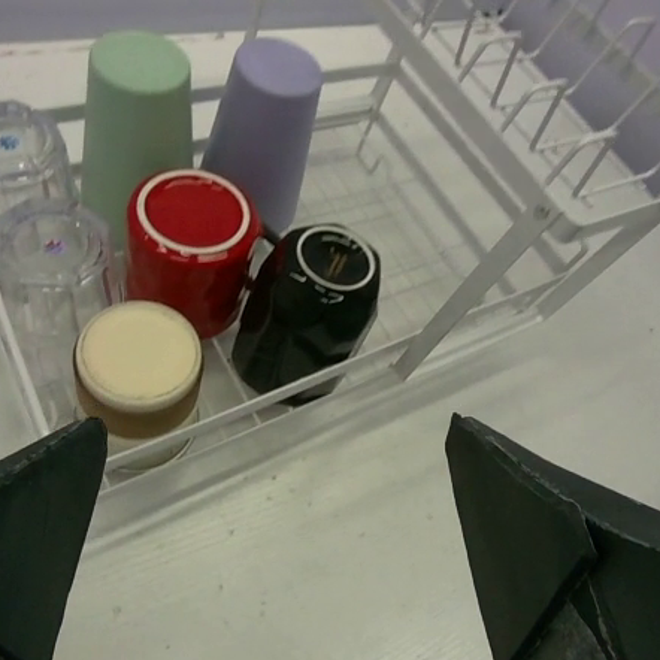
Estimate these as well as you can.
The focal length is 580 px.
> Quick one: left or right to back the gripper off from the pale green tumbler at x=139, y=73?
right
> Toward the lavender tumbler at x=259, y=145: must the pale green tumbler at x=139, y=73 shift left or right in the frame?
right
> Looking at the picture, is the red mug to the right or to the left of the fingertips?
left
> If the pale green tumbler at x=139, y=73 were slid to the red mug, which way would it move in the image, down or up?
down
